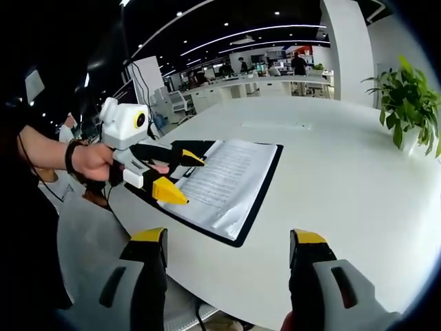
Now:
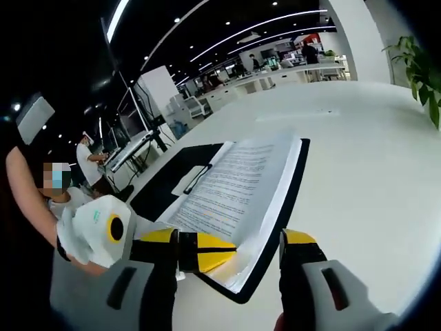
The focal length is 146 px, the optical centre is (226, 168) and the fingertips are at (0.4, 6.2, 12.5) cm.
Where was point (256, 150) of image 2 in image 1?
[243, 150]
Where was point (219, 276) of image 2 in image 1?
[219, 227]
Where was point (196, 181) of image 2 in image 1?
[194, 168]
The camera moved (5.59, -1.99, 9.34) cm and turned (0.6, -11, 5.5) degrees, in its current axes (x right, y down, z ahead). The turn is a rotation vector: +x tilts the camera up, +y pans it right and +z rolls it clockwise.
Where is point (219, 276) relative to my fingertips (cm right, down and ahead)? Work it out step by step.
Match in image 1: (219, 227)
Lens distortion: too large to triangulate
Depth by eye: about 13.4 cm
Right of the camera: about -0.8 cm
Down from the camera: about 12.3 cm
From the fingertips = (right, down, depth) - fingertips = (-0.8, 12.3, 13.4) - (0.4, 6.2, 12.5) = (-1.2, 6.1, 0.9) cm
Between the fingers? no
